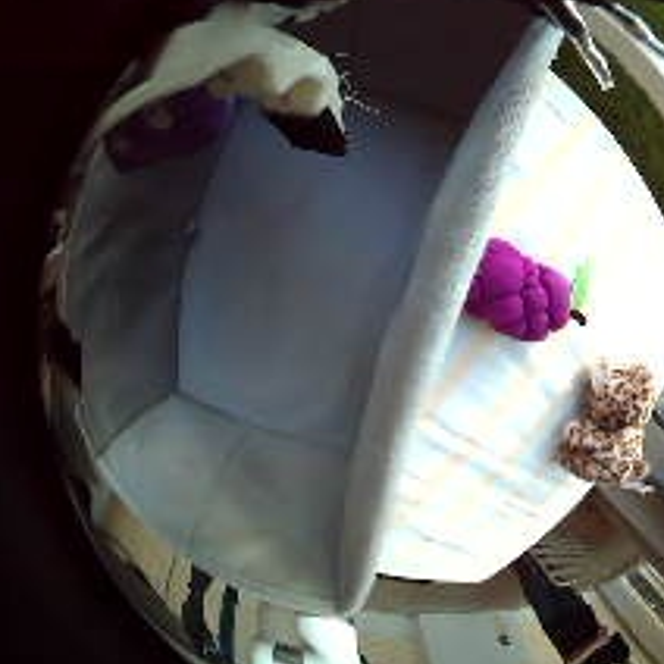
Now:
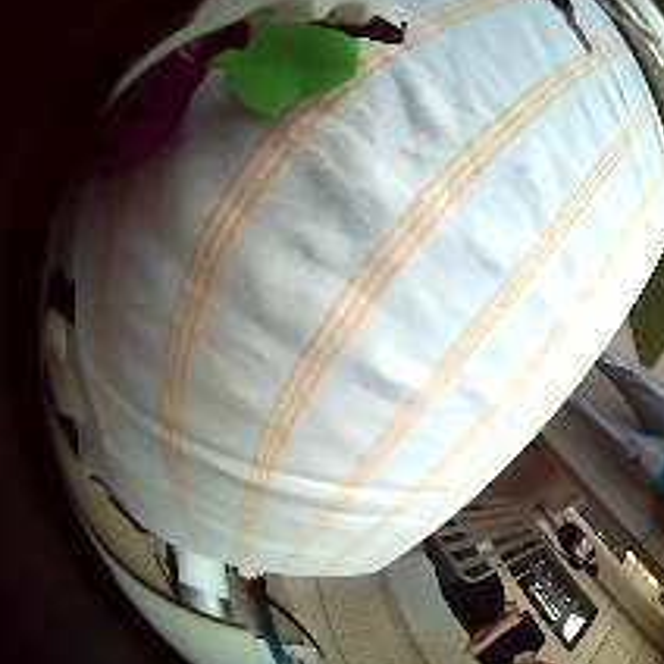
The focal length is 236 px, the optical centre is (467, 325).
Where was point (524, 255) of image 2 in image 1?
[622, 360]
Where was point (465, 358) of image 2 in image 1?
hidden
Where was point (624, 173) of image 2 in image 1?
[662, 310]
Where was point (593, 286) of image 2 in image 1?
[648, 367]
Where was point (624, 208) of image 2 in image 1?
[663, 326]
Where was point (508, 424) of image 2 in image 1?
hidden
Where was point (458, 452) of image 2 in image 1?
hidden
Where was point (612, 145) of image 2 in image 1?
[656, 300]
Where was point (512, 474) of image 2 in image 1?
[567, 534]
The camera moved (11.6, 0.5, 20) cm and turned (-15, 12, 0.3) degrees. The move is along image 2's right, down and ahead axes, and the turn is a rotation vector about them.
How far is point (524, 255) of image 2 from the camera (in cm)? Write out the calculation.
In image 1: (622, 360)
Lens distortion: too large to triangulate
Estimated depth: about 12.6 cm
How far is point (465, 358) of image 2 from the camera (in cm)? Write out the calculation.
In image 1: hidden, so can't triangulate
Estimated depth: about 13.8 cm
